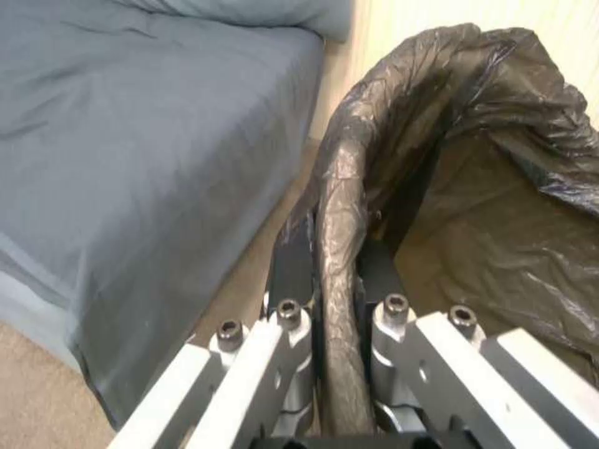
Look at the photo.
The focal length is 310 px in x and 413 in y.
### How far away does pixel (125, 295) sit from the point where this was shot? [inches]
12.5 in

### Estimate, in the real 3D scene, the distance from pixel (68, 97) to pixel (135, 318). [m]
0.295 m

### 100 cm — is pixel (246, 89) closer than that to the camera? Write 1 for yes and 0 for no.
1

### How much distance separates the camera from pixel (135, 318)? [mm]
337 mm

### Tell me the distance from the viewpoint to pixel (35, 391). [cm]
49.3 cm

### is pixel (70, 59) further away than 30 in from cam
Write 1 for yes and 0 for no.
0

